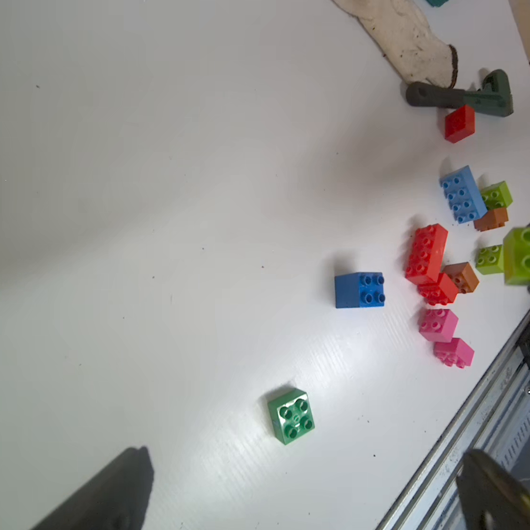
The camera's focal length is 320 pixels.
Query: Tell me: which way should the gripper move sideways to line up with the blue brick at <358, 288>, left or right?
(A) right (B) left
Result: A
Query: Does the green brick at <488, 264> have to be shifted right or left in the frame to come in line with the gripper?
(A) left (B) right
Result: A
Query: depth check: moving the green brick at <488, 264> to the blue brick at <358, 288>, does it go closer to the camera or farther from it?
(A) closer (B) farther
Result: A
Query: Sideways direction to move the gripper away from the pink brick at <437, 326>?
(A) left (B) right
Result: A
